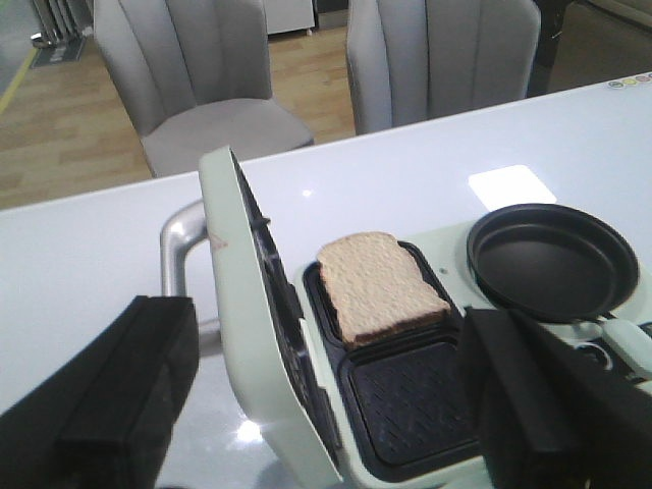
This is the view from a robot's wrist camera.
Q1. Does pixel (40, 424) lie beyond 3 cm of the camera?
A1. Yes.

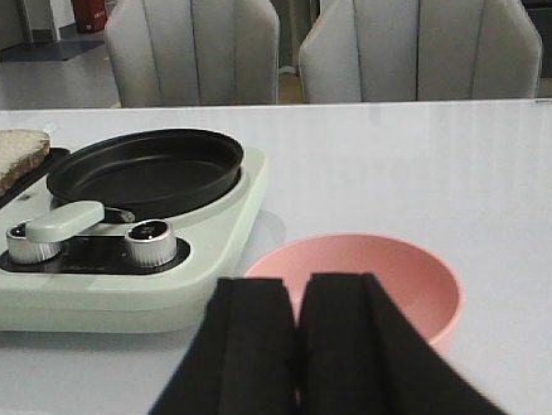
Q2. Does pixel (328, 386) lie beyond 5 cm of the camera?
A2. Yes.

